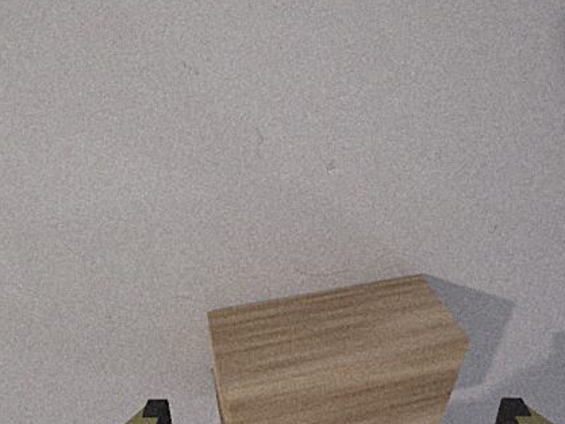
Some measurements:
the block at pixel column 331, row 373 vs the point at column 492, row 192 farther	point at column 492, row 192
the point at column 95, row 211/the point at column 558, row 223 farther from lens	point at column 558, row 223
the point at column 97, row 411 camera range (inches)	5.9
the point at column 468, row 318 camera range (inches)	6.8
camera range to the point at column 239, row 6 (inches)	3.8
